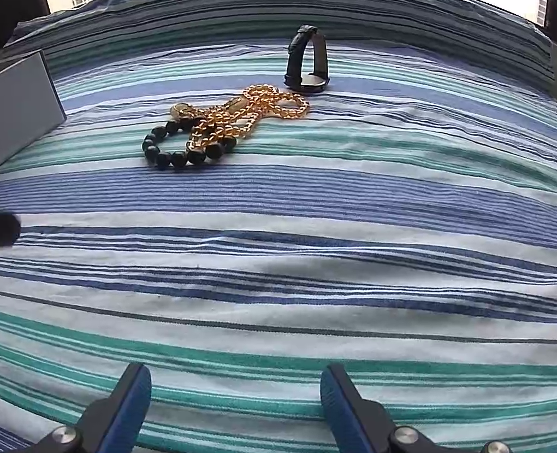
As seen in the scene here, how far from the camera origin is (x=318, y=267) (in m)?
0.166

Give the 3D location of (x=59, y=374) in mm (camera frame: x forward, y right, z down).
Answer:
(120, -101, 66)

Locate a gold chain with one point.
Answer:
[245,117]

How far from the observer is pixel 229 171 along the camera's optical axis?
0.227 m

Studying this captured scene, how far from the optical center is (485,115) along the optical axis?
31.7 cm

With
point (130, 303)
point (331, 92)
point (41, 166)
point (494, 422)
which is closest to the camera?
point (494, 422)

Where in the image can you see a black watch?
(308, 62)

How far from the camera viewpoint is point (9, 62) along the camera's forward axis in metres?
0.301

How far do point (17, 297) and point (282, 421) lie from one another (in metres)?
0.166

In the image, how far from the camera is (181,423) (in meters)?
0.109

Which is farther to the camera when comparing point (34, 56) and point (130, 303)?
point (34, 56)

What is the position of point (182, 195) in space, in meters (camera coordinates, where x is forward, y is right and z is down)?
(0.210, -0.062, -0.021)

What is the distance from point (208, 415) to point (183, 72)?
0.421 meters

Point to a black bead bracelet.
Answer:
[179, 147]

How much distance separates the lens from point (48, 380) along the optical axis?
11.7 cm

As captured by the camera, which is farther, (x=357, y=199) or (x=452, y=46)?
(x=452, y=46)

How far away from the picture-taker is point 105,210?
0.204 metres

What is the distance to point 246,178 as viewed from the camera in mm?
220

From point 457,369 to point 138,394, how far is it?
0.131m

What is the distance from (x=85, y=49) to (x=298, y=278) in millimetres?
678
